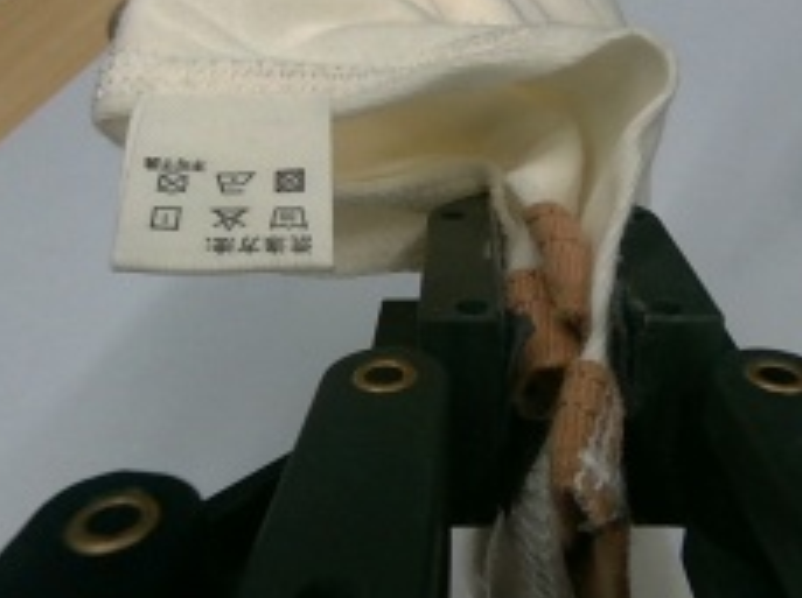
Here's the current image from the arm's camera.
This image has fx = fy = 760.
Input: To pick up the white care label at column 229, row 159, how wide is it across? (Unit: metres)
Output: 0.025 m.
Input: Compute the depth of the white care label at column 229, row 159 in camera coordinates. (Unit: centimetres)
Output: 9.3 cm.
